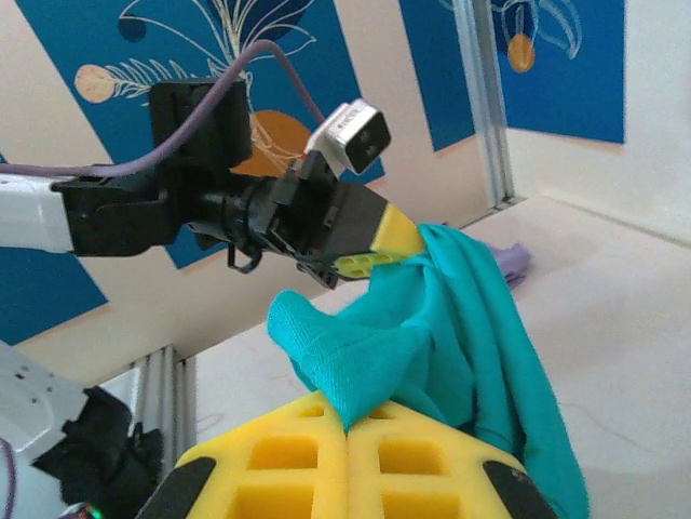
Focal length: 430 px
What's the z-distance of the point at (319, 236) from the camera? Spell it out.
twenty-nine centimetres

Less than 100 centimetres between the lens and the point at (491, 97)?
yes

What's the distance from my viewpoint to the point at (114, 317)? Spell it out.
seventy-two centimetres

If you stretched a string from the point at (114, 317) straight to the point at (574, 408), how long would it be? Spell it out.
sixty-nine centimetres

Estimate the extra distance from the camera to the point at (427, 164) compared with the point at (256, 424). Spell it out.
seventy-five centimetres

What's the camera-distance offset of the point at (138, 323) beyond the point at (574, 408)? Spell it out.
thirty-one centimetres

